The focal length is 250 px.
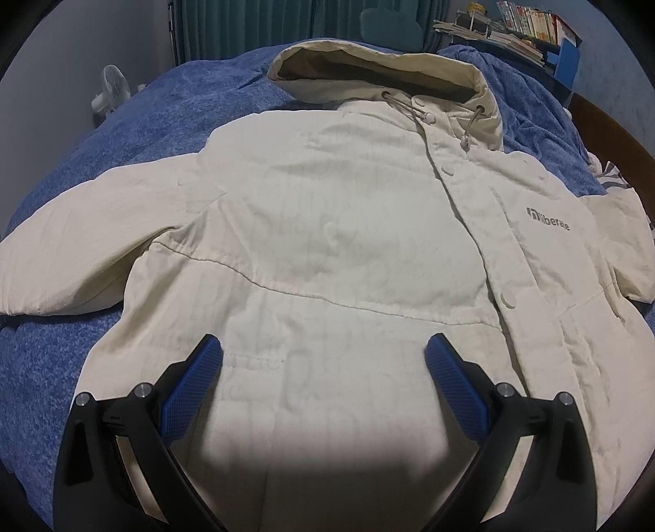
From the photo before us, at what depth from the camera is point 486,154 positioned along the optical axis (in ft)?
0.829

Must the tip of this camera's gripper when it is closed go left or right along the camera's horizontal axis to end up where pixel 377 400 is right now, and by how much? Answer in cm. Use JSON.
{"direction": "right", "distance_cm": 2.3}

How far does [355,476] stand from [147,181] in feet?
0.872

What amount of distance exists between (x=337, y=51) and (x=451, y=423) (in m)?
0.395

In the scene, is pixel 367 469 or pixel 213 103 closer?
pixel 367 469

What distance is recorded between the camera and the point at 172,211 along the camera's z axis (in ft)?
0.456

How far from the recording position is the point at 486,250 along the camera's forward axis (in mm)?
167

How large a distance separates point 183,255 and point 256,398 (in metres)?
0.088

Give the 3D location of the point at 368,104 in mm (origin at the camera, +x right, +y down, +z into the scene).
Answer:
(57, -216, 278)

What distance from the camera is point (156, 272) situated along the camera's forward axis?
0.387 feet

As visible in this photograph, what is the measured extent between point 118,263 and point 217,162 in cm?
12.3

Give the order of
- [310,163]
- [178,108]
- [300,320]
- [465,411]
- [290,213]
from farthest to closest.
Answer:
[178,108] > [310,163] > [290,213] > [300,320] > [465,411]

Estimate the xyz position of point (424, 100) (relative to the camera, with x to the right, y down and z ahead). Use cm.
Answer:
(13.4, -22.7, 26.5)

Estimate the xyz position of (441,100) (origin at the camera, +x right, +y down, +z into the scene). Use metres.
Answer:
(0.160, -0.232, 0.264)

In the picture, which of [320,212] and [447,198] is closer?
[320,212]

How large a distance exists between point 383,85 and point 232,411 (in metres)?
0.385

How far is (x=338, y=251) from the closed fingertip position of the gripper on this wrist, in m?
0.051

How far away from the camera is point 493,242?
0.173m

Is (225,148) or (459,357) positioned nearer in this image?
(459,357)

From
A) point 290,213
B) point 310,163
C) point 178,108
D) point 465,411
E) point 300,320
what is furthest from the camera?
point 178,108

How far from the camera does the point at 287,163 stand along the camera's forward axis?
0.640 feet

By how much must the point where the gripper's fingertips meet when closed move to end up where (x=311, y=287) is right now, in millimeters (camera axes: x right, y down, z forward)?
(-8, -24, 9)

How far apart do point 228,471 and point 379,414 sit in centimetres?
6.8

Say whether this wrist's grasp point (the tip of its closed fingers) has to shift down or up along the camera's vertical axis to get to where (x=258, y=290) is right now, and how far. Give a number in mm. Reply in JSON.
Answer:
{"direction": "up", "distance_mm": 23}

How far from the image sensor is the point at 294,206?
0.168m

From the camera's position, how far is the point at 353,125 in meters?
0.232

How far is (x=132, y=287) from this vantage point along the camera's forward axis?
0.365 feet
